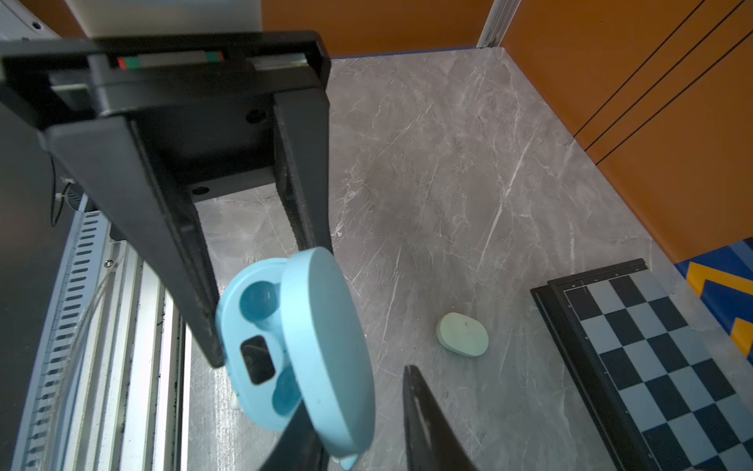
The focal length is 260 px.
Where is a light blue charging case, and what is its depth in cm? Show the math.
Pixel: (286, 308)
Opposite edges: (272, 259), (314, 428)
Apparent size = √((314 − 272)² + (428 − 259)²) = 174 px
Actual size ≈ 4.9 cm
Distance = focal length × actual size ÷ apparent size = 260 × 4.9 ÷ 174 = 7.3 cm
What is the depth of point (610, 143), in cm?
49.6
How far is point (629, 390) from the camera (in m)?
0.292
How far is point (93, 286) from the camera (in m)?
0.325
